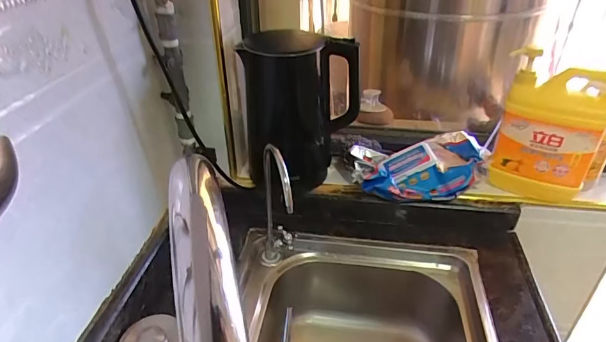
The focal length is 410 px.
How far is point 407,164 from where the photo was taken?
77.5 centimetres

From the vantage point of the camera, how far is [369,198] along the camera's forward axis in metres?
0.772

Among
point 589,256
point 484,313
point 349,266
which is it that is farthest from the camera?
point 589,256

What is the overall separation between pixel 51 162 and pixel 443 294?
613 millimetres

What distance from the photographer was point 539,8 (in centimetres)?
101.9

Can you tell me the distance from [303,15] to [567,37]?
144.1 centimetres

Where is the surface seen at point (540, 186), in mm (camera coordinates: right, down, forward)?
(417, 26, 728)

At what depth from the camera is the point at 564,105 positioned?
2.176ft

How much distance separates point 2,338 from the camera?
0.390m

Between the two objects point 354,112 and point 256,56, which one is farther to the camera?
point 354,112

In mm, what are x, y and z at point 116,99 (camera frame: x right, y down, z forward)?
(-247, -94, 549)

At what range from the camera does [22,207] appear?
412 millimetres

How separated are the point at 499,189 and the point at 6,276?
2.430 feet

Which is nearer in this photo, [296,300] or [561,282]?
[296,300]

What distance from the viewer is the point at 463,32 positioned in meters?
1.061

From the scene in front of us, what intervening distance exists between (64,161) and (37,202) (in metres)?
0.056

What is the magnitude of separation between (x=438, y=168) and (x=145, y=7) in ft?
1.818

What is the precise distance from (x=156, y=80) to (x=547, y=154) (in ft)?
2.140

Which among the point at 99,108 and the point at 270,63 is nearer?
the point at 99,108

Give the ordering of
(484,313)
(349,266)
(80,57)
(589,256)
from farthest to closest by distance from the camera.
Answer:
1. (589,256)
2. (349,266)
3. (484,313)
4. (80,57)

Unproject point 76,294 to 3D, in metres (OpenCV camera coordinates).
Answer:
(-0.276, 0.150, 0.505)

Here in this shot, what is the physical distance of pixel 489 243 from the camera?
77.0cm

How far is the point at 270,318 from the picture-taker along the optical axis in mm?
781
